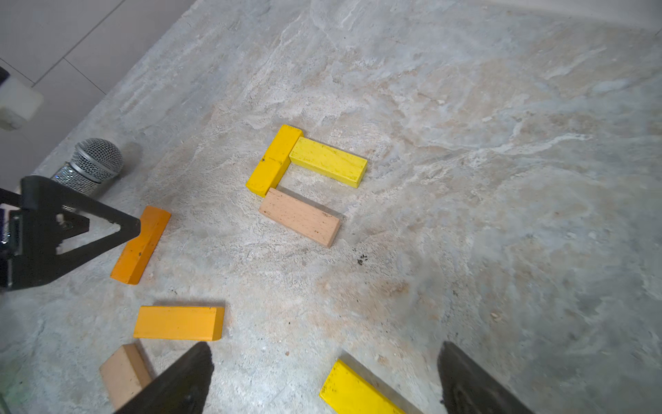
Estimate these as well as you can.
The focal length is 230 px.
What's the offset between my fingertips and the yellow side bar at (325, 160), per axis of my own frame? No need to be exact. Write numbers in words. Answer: right: three millimetres; up: twenty-three millimetres; forward: two hundred ten millimetres
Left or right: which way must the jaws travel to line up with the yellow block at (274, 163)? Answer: left
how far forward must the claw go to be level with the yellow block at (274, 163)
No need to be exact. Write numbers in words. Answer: two hundred twenty millimetres
